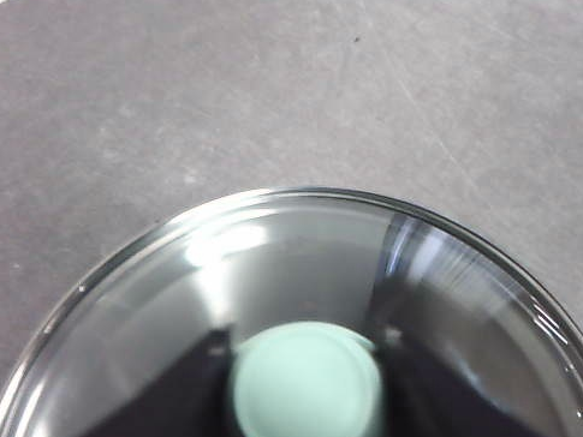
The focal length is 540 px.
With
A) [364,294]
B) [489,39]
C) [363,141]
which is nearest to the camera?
[364,294]

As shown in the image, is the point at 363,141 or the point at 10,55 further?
the point at 10,55

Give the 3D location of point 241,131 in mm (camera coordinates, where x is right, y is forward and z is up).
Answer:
(-36, 388, 62)

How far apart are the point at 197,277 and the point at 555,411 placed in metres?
0.111

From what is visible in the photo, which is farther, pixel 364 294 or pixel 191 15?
pixel 191 15

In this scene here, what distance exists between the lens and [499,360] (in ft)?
0.531

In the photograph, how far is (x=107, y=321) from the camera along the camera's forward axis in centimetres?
16.2

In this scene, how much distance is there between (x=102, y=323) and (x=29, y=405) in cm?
2.7

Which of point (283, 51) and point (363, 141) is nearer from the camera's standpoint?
point (363, 141)

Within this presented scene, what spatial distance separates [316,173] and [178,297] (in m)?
0.206

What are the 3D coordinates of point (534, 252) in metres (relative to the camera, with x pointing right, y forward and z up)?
(0.144, 0.321, -0.020)

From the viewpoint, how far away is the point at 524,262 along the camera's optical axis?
318 millimetres

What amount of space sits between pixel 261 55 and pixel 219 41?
0.131 ft

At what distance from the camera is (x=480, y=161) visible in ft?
1.187

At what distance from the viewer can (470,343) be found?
0.167 metres

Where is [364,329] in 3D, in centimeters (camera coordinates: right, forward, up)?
(2.5, 18.7, -3.8)

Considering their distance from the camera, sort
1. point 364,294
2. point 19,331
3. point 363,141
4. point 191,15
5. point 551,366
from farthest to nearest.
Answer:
point 191,15, point 363,141, point 19,331, point 364,294, point 551,366

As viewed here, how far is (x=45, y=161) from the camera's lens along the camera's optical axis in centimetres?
38.0

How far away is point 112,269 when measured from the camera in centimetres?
16.6

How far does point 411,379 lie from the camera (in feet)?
0.299

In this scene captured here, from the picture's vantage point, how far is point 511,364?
16.0 centimetres

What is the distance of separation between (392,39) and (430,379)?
39.3 centimetres

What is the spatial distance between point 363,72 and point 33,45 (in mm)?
271
